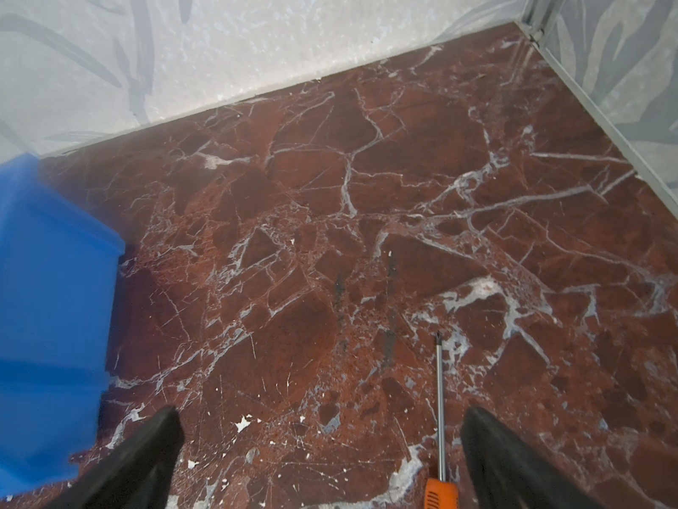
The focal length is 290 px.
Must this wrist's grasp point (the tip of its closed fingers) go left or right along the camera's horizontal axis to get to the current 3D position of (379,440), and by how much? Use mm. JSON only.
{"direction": "right", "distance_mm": 38}

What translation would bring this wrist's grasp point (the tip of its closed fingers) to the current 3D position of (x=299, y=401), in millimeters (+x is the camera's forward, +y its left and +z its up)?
(147, 26, -66)

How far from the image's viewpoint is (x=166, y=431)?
3.19 inches

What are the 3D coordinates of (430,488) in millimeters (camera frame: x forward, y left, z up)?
(197, -61, -148)

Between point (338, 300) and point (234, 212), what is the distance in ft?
0.527

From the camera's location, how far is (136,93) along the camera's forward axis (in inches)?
16.07

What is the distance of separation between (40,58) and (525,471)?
59.2 cm

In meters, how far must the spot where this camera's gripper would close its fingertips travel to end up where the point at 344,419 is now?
0.157

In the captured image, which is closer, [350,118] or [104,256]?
[104,256]

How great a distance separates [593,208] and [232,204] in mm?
367

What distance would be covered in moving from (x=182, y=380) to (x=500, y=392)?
27.2 cm

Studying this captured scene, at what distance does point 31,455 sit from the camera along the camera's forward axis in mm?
184

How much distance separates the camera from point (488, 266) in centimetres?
27.2

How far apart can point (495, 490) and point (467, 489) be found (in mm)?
162

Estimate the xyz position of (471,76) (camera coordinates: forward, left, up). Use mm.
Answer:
(374, -165, 209)

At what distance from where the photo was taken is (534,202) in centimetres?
29.3

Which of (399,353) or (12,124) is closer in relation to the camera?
(399,353)

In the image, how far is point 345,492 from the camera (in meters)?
0.212

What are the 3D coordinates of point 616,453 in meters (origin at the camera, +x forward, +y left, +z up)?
(0.209, -0.189, -0.127)

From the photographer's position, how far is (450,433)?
22.2 cm

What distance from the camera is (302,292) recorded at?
280 millimetres

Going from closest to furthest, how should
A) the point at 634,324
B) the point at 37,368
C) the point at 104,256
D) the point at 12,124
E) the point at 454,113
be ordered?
1. the point at 37,368
2. the point at 634,324
3. the point at 104,256
4. the point at 454,113
5. the point at 12,124

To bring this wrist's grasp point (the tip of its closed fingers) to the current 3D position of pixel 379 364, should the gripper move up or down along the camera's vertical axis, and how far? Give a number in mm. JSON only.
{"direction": "down", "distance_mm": 37}

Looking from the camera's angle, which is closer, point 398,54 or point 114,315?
point 114,315

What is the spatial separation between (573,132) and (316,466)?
394 millimetres

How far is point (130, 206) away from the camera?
0.353 meters

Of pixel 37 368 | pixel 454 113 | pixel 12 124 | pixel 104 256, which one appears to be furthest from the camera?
pixel 12 124
